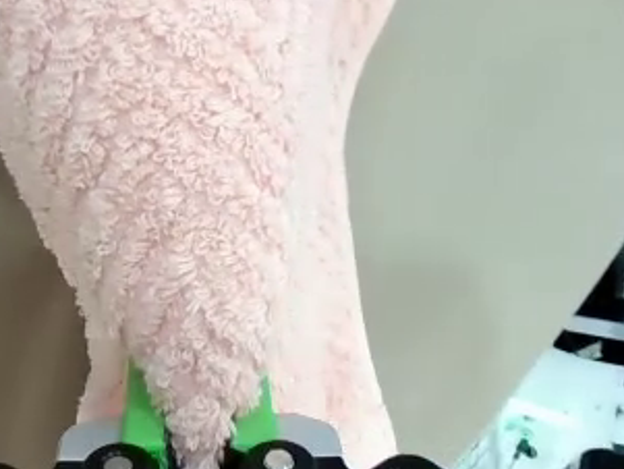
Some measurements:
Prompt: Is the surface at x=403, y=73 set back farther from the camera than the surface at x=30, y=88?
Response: yep

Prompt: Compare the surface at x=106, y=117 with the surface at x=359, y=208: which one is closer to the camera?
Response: the surface at x=106, y=117

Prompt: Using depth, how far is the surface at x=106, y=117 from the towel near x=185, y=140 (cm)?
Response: 1.5cm

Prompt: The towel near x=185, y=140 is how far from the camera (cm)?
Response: 13.8cm

